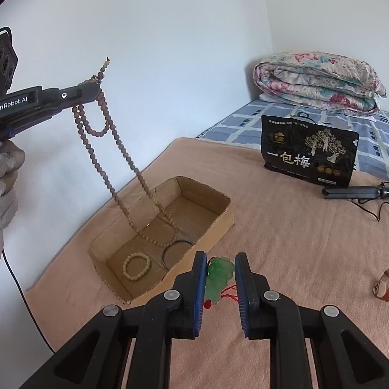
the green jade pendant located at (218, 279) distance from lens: 11.4 cm
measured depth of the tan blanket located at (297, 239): 32.5 cm
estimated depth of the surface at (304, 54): 72.6 cm
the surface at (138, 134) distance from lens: 59.1 cm
